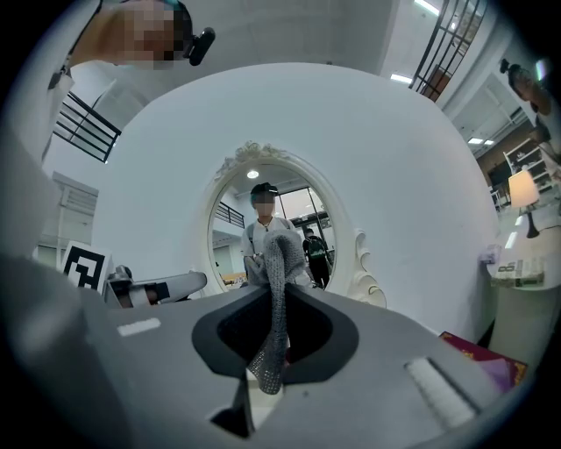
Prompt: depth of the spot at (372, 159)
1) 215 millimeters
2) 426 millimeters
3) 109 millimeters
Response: 2)

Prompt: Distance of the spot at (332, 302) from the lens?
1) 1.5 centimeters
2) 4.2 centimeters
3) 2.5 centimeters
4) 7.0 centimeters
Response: 4)

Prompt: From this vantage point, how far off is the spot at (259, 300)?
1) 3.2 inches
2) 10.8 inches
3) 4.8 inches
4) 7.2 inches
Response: 1)

